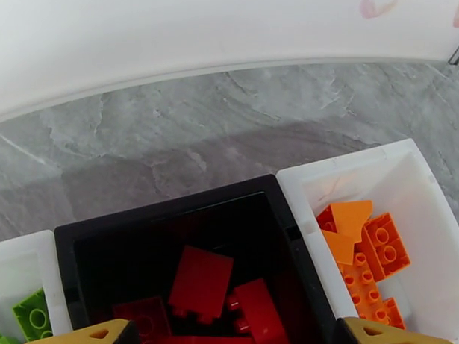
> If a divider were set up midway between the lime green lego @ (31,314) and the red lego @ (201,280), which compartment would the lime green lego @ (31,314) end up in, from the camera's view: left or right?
Left
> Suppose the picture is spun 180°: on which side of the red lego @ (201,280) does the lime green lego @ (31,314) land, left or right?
Right
